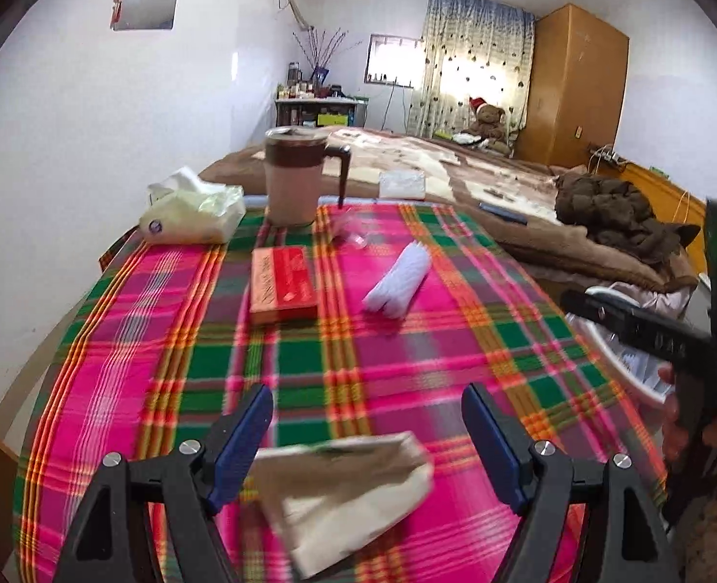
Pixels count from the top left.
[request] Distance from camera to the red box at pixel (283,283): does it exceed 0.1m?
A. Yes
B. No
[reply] A.
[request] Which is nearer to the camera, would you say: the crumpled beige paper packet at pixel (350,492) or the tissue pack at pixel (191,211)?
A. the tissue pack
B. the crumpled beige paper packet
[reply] B.
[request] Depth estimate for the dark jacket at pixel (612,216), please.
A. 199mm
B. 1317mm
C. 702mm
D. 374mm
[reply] C.
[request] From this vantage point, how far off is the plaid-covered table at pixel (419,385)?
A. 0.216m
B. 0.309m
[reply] A.
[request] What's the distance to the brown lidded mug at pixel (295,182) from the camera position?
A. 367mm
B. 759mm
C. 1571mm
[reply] A.
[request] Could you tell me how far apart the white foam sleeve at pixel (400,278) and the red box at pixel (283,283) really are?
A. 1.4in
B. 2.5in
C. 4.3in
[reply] C.
